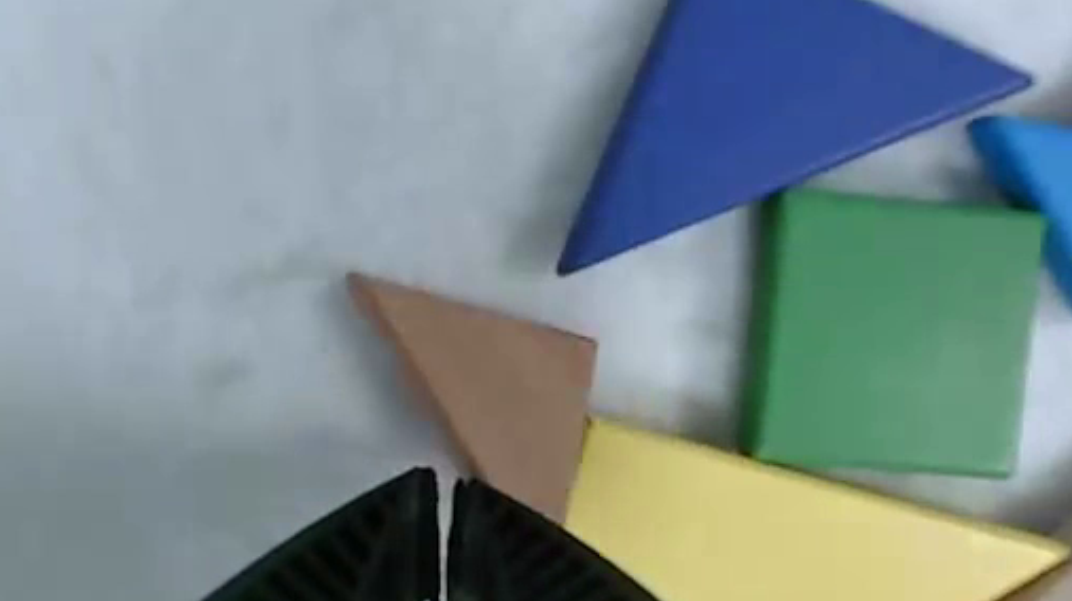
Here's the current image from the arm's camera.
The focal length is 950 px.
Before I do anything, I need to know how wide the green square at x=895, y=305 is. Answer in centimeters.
approx. 4.0 cm
